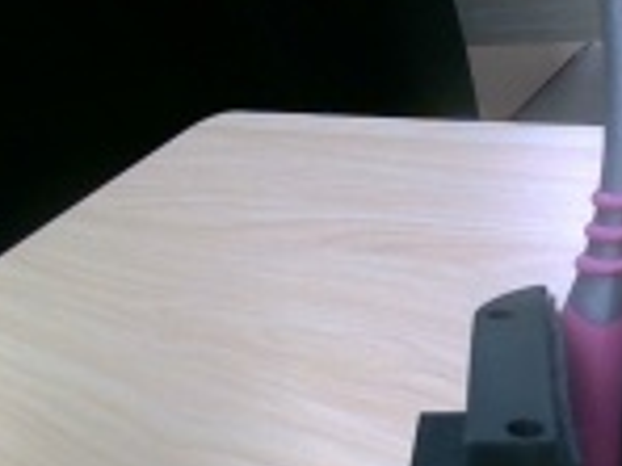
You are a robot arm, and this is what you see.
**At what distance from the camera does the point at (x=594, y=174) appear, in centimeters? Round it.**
Around 39 centimeters.

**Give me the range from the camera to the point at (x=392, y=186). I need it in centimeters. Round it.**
Around 46 centimeters.

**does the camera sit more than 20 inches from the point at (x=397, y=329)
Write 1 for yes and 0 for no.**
0

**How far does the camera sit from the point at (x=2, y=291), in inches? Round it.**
Around 21 inches.

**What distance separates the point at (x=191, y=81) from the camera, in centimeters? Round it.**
Around 134 centimeters.

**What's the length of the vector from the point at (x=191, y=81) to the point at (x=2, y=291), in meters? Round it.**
Around 0.83 meters.

